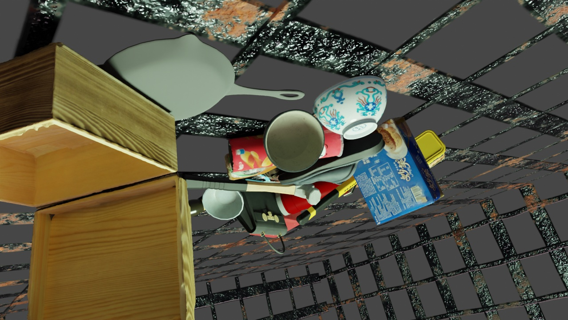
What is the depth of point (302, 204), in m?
1.138
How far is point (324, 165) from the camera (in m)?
0.891
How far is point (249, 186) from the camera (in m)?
0.963
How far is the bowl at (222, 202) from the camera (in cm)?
105.3
